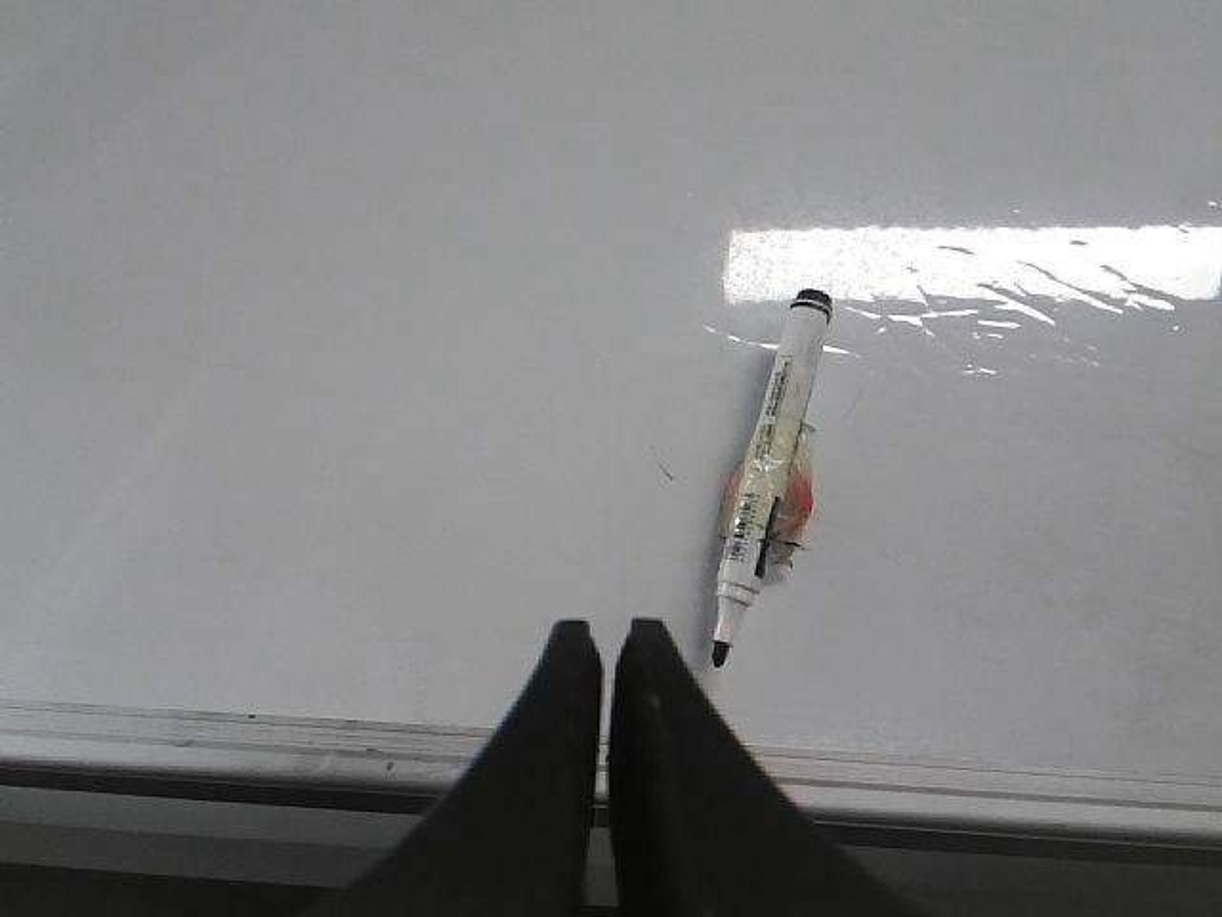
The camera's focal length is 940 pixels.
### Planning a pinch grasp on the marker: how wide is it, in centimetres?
1.7

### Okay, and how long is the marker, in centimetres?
13.2

